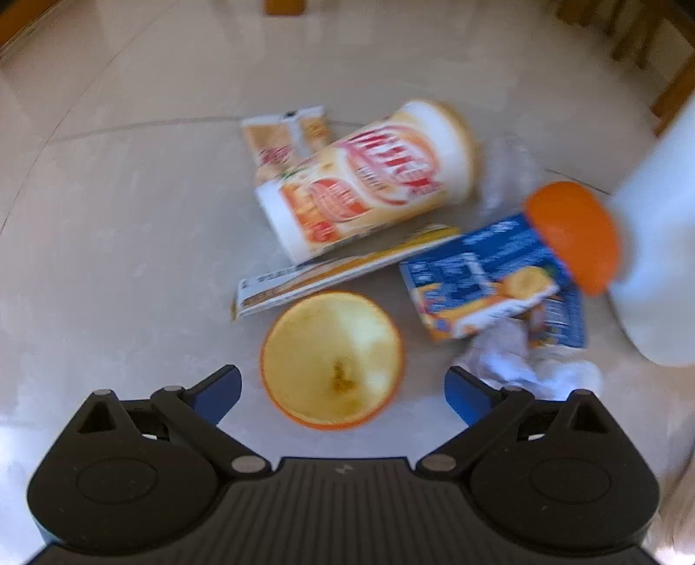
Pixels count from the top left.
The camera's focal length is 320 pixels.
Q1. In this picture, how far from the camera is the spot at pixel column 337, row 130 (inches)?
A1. 9.0 inches

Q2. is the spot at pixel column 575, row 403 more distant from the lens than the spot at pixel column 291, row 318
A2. no

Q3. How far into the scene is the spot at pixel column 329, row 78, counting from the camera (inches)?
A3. 9.9 inches

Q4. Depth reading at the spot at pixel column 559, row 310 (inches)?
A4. 6.4 inches

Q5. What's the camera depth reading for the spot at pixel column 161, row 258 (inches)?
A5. 7.6 inches

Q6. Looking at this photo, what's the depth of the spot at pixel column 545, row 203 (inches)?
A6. 5.6 inches

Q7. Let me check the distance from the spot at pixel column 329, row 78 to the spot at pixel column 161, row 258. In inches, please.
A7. 8.4 inches

